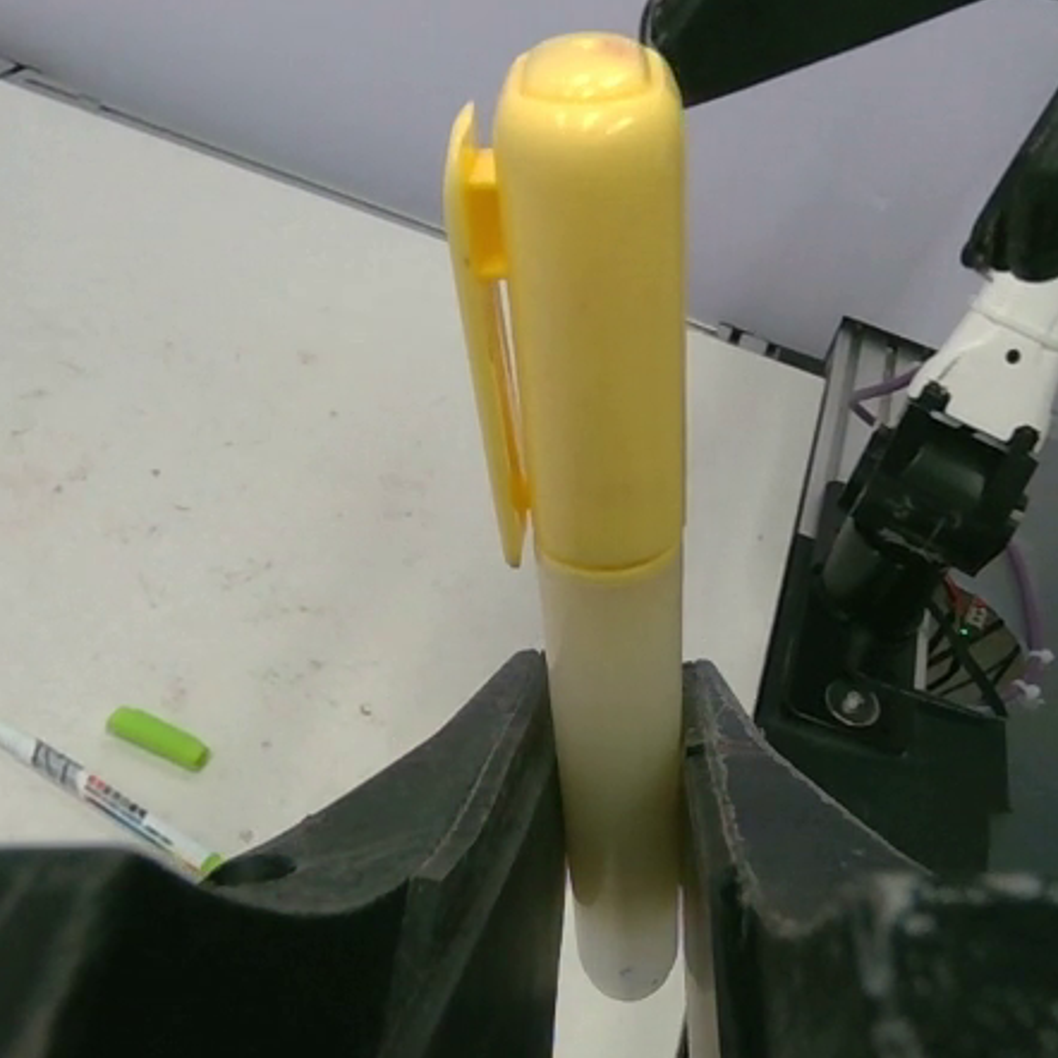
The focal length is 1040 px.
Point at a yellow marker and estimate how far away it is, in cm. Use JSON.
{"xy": [566, 211], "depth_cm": 7.2}
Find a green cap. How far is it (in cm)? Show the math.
Pixel: (163, 738)
Opposite edges: (110, 714), (206, 759)
Size in pixels = √((206 - 110)² + (759 - 714)²) = 106 px
Physical size ≈ 4.5 cm
Depth = focal length × physical size / size in pixels = 1040 × 4.5 / 106 = 44.2 cm
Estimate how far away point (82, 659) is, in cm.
45.8
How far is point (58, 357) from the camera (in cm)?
58.2
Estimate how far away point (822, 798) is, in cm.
8.9
